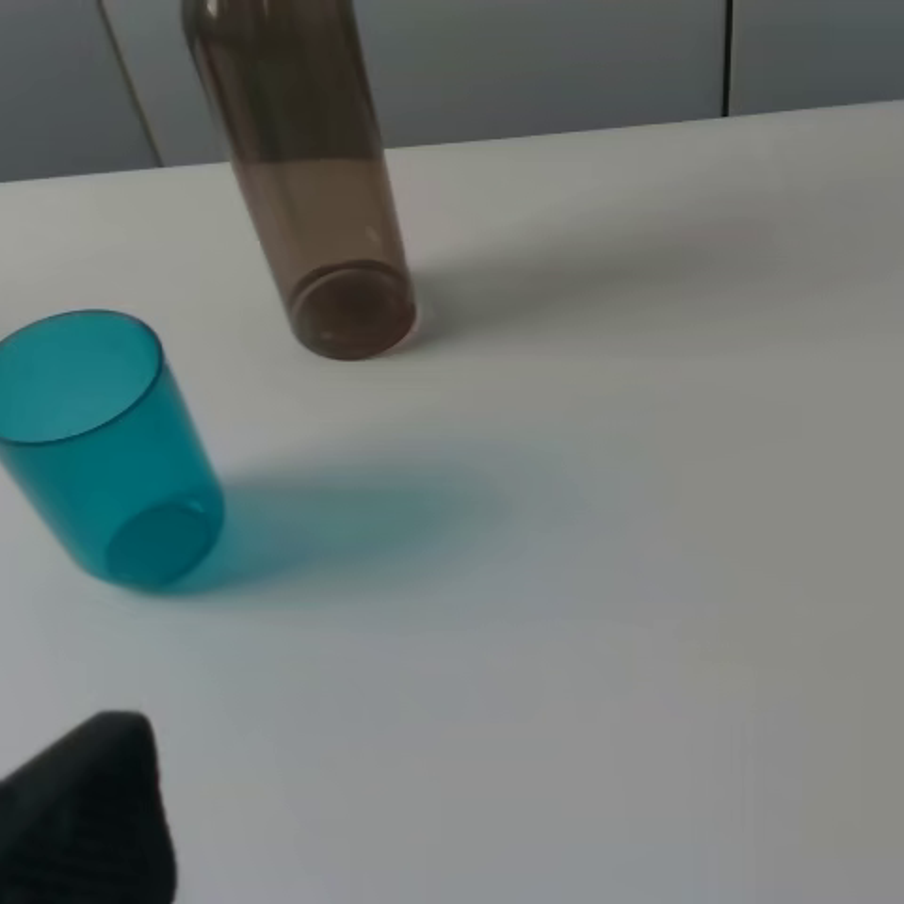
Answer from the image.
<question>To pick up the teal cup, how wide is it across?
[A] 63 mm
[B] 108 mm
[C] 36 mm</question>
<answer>[A]</answer>
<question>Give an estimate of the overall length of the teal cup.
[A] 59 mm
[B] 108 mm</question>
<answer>[B]</answer>
